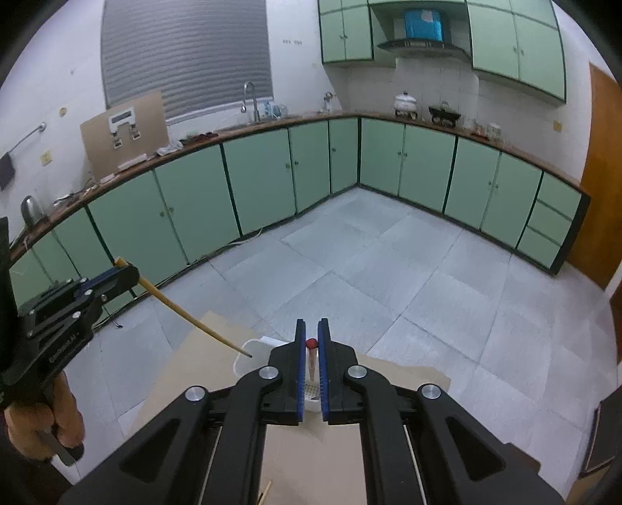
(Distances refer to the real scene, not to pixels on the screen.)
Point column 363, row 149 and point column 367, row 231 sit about 0.95 m from each other.
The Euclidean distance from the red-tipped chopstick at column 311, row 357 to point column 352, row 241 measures 1.57 m.
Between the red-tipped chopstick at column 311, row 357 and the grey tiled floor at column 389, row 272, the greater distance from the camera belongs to the grey tiled floor.
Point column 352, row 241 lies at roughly 1.64 m from the camera.
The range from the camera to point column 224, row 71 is 1.35 m.
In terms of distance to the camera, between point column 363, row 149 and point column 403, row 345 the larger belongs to point column 363, row 149.
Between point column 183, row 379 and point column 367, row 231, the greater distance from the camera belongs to point column 367, row 231.
